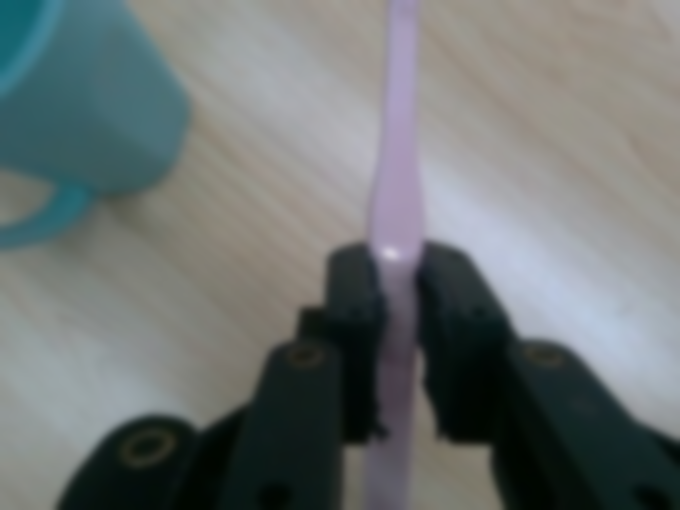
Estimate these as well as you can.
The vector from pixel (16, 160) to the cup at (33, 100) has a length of 1.2 in.
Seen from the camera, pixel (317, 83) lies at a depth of 8.8 in.
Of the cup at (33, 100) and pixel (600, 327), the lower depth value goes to the cup at (33, 100).
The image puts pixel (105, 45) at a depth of 5.9 in.
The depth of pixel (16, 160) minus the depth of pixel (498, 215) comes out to -2.1 in.
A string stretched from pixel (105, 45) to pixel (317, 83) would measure 3.9 in.
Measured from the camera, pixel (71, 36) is 5.3 in away.
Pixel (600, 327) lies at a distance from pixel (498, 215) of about 2.6 in.
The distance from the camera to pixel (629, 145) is 7.9 in.
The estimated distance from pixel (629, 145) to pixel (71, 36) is 8.6 in.
